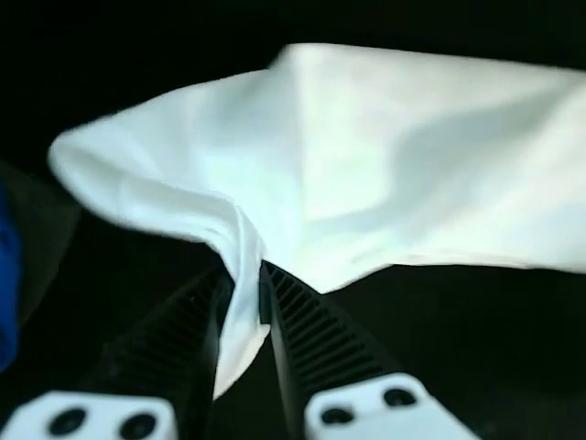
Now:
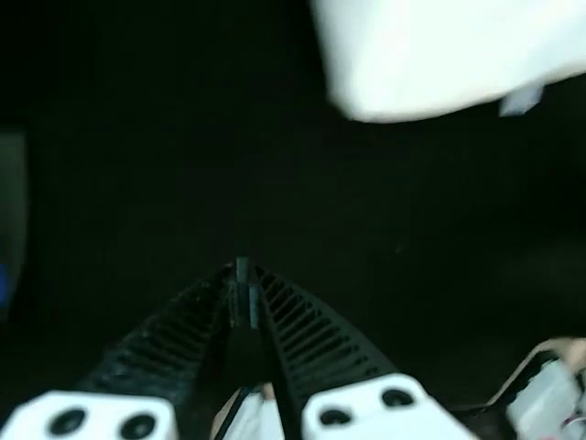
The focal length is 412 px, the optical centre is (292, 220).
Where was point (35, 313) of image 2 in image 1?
[64, 366]
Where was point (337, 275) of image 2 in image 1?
hidden
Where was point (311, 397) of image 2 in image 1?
on the gripper
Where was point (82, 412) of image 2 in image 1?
on the gripper
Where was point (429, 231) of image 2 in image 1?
[484, 374]
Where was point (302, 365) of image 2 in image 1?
on the gripper
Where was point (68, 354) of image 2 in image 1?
hidden
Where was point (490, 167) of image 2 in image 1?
[557, 327]
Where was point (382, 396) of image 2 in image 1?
on the gripper
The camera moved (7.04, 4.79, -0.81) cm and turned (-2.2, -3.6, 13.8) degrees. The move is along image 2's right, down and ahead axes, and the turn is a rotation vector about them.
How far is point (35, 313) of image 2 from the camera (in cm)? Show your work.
Same point in image 1: (64, 366)
Lens distortion: small
Corrected for the turn = (64, 366) rotated by (2.2, 3.6, -13.8) degrees = (137, 389)
Parallax in x = 137 - 35 = 102 px
Pixels from centre = 137 - 292 = -155 px
Depth = (focal length * move right - pixels from centre * move ahead) / parallax = (412 * 7.04 - (-155) * (-0.81)) / 102 = (2900.48 - 125.55) / 102 = 2774.93 / 102 = 27.2 cm
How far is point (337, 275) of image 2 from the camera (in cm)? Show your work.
Same point in image 1: hidden, so can't triangulate
Depth ~ 27.8 cm
